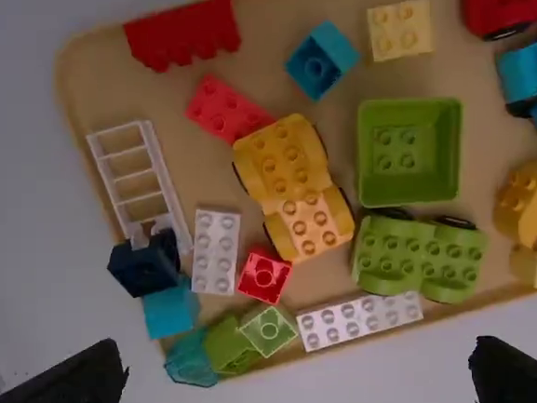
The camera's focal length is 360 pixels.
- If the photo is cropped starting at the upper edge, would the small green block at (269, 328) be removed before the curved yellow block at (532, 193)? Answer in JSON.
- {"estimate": "no"}
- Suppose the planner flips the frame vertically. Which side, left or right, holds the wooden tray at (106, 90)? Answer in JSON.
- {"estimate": "left"}
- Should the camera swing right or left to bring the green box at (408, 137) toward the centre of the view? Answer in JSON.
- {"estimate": "right"}
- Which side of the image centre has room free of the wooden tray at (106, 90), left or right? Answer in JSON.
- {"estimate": "right"}
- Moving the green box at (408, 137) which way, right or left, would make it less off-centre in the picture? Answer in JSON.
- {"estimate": "left"}
